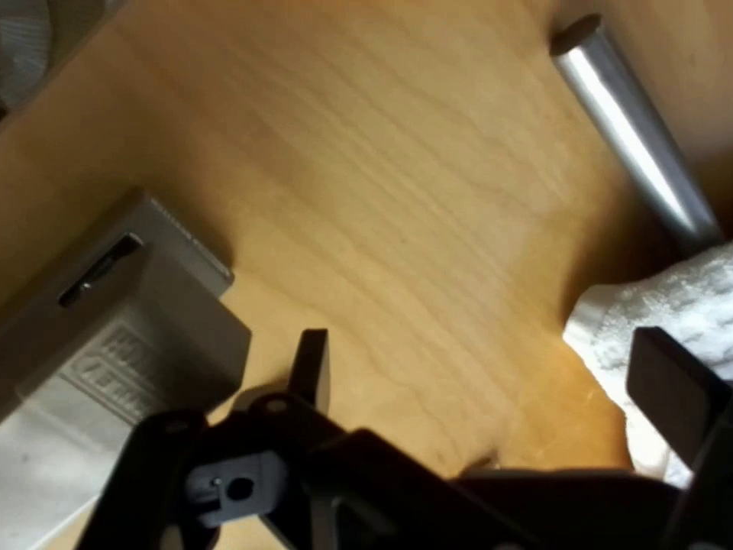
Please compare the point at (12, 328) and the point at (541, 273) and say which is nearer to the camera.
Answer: The point at (12, 328) is closer to the camera.
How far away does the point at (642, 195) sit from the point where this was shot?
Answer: Somewhere near 24 cm.
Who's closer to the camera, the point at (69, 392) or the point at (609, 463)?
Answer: Looks like the point at (69, 392).
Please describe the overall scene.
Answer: A beige, box-like device with raised lettering and a dark slot lies on the left of a wood-grained surface. On the right, a shiny silver cylinder extends towards a piece of textured white fabric. Black gripper parts are visible along the lower edge of the view.
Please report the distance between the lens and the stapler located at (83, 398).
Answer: Roughly 11 cm.
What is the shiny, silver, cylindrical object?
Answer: A metal rod or tube
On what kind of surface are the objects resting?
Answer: The objects are resting on a light brown surface with a visible wood grain.
